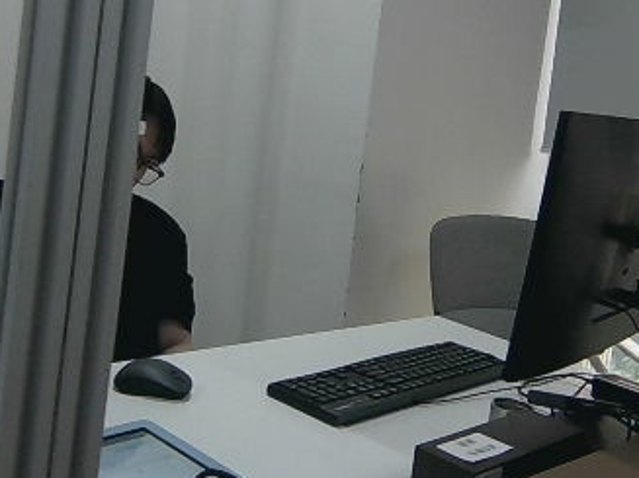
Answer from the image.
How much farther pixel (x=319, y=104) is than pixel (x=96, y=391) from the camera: 199.0 centimetres.
